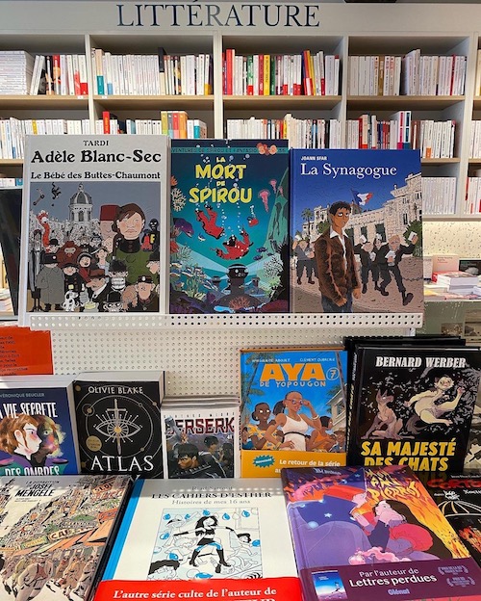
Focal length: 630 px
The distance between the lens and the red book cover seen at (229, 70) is 2.33 metres.
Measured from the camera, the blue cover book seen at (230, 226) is 0.99 metres away.
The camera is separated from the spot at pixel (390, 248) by 0.98 metres.
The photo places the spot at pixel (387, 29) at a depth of 2.28 metres.
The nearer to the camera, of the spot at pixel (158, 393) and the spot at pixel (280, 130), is the spot at pixel (158, 393).
